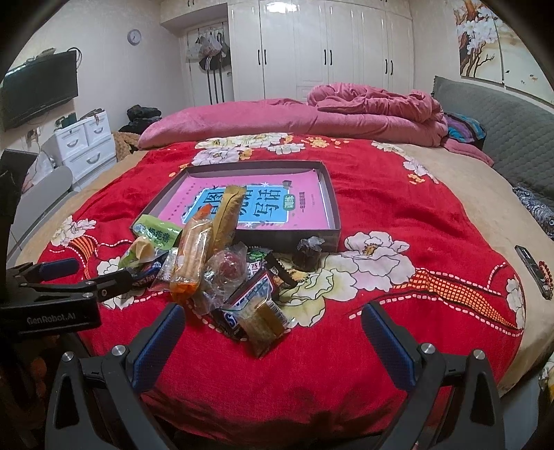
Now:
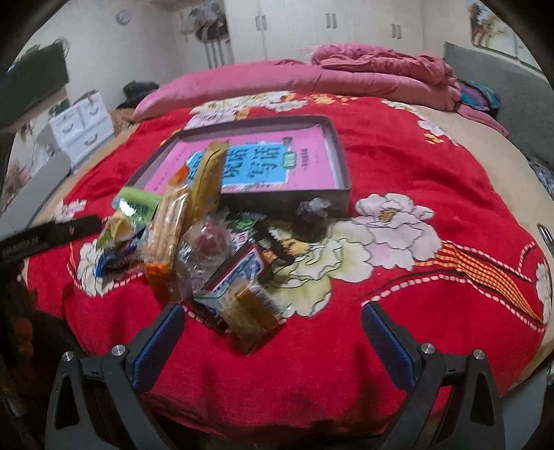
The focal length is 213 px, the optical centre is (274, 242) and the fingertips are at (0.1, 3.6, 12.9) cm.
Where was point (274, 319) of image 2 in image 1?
[282, 328]
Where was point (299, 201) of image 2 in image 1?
[299, 239]
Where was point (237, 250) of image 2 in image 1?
[252, 275]
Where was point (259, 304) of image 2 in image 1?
[272, 315]
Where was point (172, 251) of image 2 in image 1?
[200, 273]
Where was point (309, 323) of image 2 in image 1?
[308, 332]
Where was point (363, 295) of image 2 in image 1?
[349, 310]
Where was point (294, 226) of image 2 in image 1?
[294, 259]
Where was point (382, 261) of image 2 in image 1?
[365, 285]
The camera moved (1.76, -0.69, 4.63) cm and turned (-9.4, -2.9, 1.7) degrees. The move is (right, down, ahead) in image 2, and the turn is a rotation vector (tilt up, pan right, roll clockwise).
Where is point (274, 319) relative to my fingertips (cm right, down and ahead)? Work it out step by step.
In image 1: (282, 328)
Lens distortion: too large to triangulate
Depth ~ 13.6 cm
Right of the camera ~ 0.0 cm
Down from the camera ~ 5.2 cm
Offset = (right, down, depth) - fingertips = (0.0, 5.2, 13.6) - (0.1, 3.6, 12.9) = (-0.1, 1.6, 0.7) cm
Between the fingers? maybe
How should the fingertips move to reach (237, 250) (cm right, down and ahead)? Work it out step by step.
In image 1: (252, 275)
Lens distortion: small
With the camera's turn undone = (252, 275) rotated by (9.4, 2.9, -1.7) degrees = (264, 240)
Disparity in x = 264 - 237 = 27 px
Pixels from centre = 264 - 274 = -10 px
Depth = (focal length * move right - pixels from centre * move ahead) / disparity = (213 * 1.76 - (-10) * 4.63) / 27 = (374.88 - (-46.3)) / 27 = 421.18 / 27 = 15.6 cm
Right of the camera = (x - centre x) * depth / focal length = (237 - 274) * 15.6 / 213 = -2.7 cm
Down from the camera = (y - centre y) * depth / focal length = (250 - 242) * 15.6 / 213 = 0.6 cm
Offset = (right, down, depth) - fingertips = (-2.7, 0.6, 15.6) - (0.1, 3.6, 12.9) = (-2.8, -3.0, 2.7) cm
Between the fingers? no
